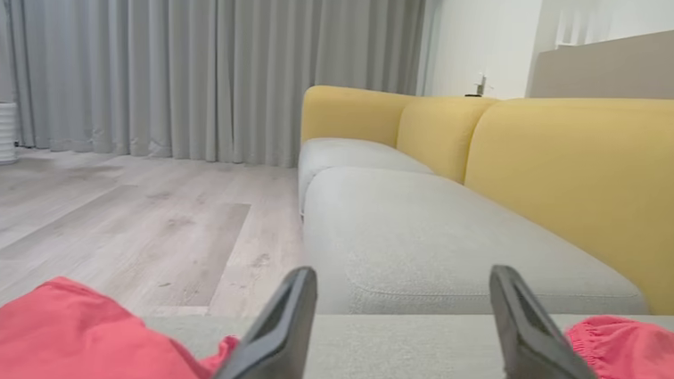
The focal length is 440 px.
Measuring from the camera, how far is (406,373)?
336 mm

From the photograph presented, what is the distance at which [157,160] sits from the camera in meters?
3.560

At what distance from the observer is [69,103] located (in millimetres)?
3560

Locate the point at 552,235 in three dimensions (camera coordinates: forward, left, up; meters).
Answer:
(0.926, -0.487, -0.101)

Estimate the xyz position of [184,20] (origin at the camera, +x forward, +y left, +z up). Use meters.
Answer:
(3.539, 1.087, 1.216)

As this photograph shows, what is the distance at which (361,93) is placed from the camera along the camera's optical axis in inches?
115.71

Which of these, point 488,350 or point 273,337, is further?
point 488,350

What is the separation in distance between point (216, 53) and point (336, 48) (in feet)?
2.988

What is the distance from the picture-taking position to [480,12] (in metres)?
2.495

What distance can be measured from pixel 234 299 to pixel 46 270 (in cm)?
60.1

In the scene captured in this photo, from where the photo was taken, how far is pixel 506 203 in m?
1.325

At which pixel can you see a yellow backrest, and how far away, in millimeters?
(661,193), 727 millimeters

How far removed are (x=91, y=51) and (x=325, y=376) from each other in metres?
3.793

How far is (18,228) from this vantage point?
1797 mm

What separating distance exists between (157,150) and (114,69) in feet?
2.061

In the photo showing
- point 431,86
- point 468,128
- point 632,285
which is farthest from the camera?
point 431,86

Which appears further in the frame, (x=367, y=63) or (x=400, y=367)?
(x=367, y=63)

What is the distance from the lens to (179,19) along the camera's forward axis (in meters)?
3.530
